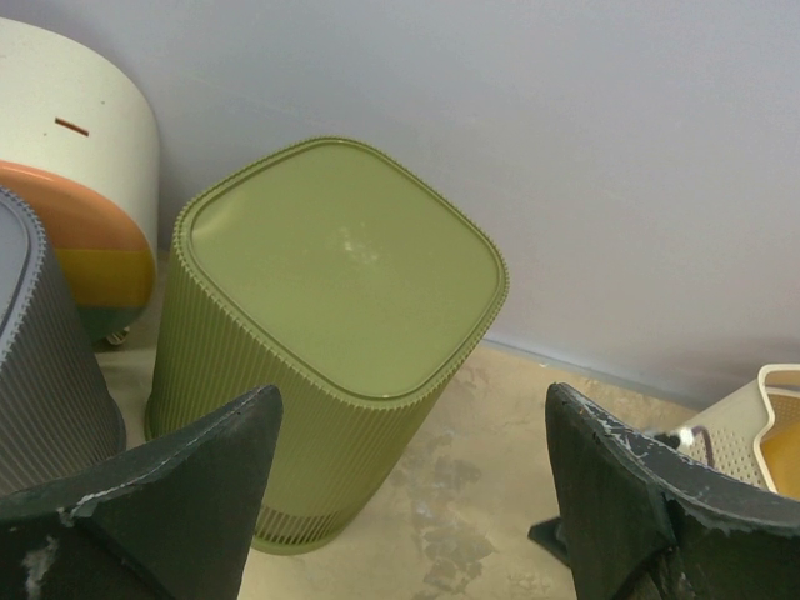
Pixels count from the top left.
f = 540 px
- gripper pushed 20 inches where it points... still short of the large container seen at (336, 286)? Reply YES or NO.
- NO.
- How far in the gripper's pointing direction does the grey ribbed bin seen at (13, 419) lie beyond the fingertips?
- Around 2.1 inches.
- Is the grey ribbed bin left or right of the gripper, and by how much?
- Left: 8.2 inches.
- Which way must you shift to be aligned with the large container seen at (336, 286): left or right?
- Left.
